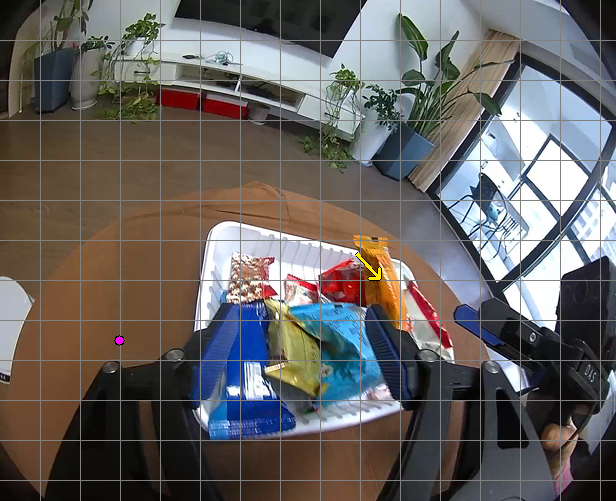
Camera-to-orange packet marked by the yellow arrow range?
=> 24.0 centimetres
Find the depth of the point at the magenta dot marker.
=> 19.1 centimetres
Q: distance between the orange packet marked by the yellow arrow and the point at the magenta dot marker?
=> 29.7 centimetres
